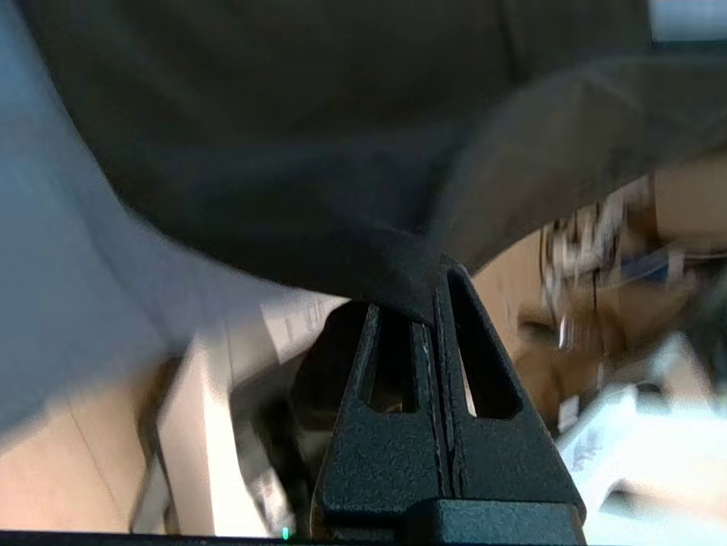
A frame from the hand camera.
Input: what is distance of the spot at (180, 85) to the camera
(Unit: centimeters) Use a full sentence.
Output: The photo places the spot at (180, 85) at a depth of 21.1cm.
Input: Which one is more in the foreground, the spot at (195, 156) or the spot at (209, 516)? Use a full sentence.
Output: Between the spot at (195, 156) and the spot at (209, 516), the one closer to the camera is the spot at (195, 156).
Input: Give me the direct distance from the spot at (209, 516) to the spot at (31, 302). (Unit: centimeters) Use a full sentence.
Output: A string stretched from the spot at (209, 516) to the spot at (31, 302) would measure 49.9cm.
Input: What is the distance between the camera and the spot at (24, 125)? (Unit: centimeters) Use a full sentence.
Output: From where the picture was taken, the spot at (24, 125) is about 19.7cm away.
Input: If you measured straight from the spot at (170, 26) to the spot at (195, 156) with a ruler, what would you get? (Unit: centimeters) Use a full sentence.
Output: The spot at (195, 156) lies at a distance from the spot at (170, 26) of about 5.3cm.
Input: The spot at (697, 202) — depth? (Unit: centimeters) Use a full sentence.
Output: The camera sees the spot at (697, 202) at a depth of 120.4cm.
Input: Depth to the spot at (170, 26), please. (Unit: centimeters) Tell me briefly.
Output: From the lens, the spot at (170, 26) is about 20.7cm away.
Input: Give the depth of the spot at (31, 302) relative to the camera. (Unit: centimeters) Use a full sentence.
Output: Seen from the camera, the spot at (31, 302) lies at a depth of 21.6cm.
